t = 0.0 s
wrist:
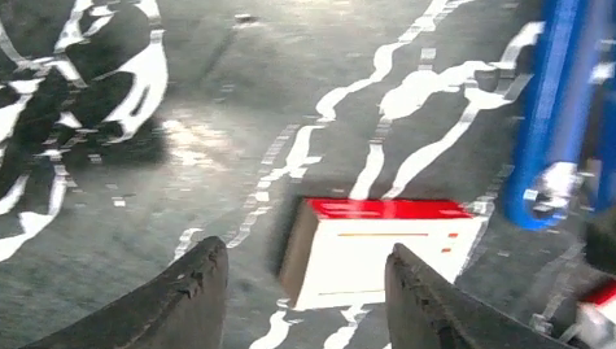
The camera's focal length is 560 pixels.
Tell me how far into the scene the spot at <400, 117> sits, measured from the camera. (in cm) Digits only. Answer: 19.4
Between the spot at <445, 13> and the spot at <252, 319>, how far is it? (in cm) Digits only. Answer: 12.9
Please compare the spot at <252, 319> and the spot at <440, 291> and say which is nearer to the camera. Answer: spot at <440, 291>
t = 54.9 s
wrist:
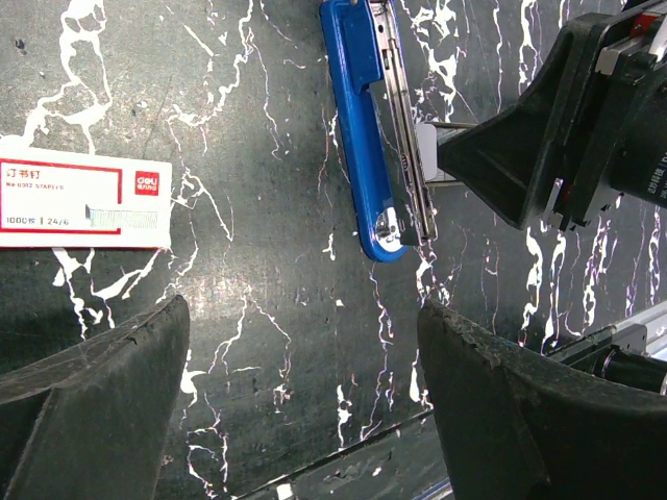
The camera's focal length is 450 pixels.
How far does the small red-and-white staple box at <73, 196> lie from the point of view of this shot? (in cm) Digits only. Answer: 16.8
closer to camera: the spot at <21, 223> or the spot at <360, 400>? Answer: spot at <21, 223>
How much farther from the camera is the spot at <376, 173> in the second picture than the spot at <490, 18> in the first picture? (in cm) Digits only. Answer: 7.6
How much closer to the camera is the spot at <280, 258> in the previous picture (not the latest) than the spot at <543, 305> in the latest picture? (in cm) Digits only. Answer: 21.3
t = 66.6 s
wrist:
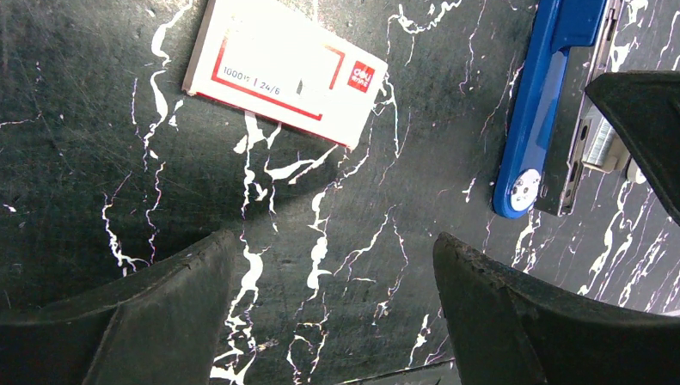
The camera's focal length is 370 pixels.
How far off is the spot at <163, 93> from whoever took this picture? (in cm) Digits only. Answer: 12.8
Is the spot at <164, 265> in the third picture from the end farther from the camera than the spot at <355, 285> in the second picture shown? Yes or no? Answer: No.
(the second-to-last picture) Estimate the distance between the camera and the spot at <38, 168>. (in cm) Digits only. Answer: 16.0
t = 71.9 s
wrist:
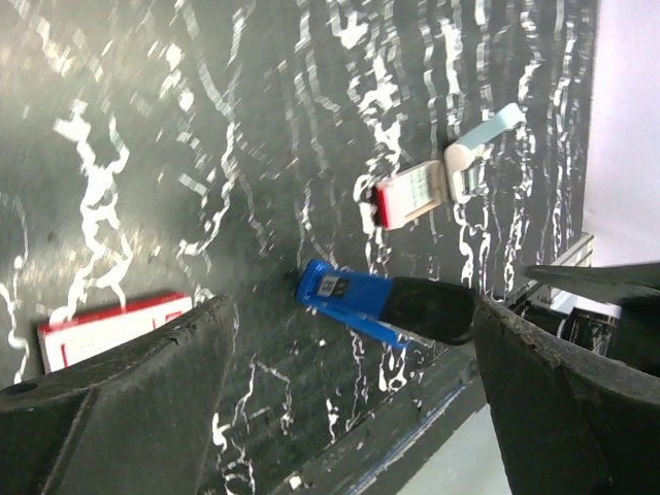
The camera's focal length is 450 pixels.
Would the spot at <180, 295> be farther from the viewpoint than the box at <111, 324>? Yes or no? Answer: Yes.
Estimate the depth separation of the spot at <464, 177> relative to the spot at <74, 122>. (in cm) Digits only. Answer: 22.1
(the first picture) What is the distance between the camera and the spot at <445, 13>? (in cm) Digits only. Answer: 18.2
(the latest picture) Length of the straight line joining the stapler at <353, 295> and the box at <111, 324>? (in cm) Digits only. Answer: 12.7
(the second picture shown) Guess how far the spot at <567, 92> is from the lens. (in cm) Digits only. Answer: 19.3
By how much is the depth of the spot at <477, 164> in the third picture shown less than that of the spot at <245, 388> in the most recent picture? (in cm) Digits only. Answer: 8.4
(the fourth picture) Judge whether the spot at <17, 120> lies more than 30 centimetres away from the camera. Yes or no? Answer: No.
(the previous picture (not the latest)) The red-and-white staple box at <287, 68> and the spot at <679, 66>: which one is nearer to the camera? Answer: red-and-white staple box at <287, 68>
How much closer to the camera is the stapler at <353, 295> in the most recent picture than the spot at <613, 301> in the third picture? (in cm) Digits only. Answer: 14.2
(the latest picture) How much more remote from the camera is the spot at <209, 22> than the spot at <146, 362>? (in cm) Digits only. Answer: 15.4
